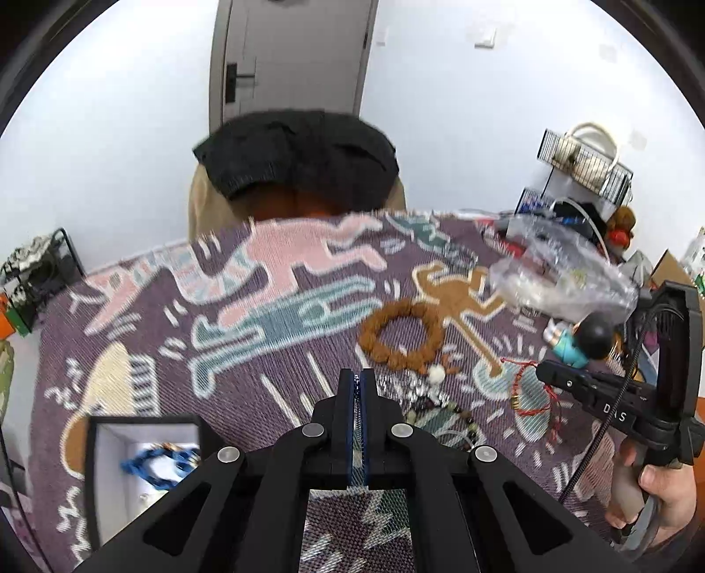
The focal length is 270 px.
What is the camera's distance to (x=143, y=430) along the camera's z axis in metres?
0.137

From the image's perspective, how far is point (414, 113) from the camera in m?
1.022

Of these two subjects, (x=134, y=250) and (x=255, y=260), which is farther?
(x=134, y=250)

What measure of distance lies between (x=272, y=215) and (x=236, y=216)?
99 millimetres

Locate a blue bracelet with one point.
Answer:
(156, 459)

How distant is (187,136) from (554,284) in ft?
5.260

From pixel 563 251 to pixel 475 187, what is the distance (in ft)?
2.216

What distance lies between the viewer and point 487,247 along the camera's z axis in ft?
1.503

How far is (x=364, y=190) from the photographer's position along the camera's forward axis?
1.880 ft

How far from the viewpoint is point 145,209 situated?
3.705 feet

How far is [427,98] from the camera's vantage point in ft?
3.015

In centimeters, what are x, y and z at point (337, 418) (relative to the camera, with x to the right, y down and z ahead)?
(-0.6, 3.8, 8.8)

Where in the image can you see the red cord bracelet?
(536,392)

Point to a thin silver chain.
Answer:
(399, 387)

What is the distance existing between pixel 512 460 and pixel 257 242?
1.284 ft

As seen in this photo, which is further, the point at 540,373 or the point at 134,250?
the point at 134,250

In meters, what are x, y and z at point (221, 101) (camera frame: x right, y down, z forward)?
(-0.682, -1.050, 0.966)

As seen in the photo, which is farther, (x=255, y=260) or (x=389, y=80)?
(x=389, y=80)

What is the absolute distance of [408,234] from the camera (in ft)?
1.409

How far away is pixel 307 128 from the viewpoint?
0.511 meters
